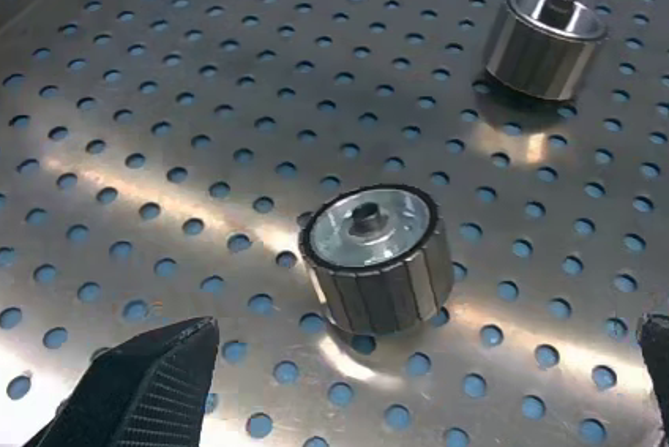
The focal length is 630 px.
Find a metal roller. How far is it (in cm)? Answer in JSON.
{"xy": [373, 244], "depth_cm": 15.9}
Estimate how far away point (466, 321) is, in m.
0.181
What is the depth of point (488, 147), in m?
0.218
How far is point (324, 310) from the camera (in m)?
0.172
